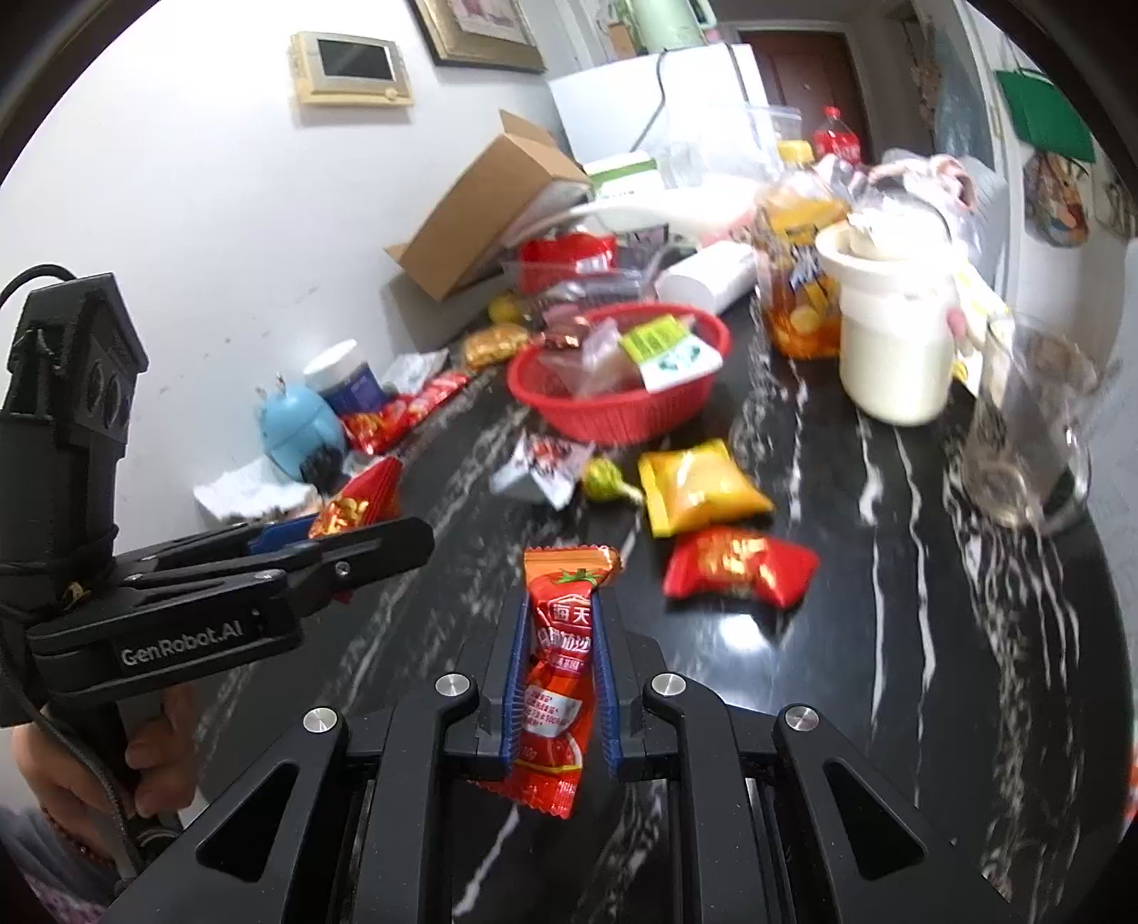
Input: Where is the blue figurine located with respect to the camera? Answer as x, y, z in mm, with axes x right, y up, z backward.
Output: (-272, 59, -388)
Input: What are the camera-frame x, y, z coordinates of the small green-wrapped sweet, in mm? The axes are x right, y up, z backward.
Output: (30, 1, -282)
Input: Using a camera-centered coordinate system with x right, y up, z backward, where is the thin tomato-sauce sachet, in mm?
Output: (-1, -47, -105)
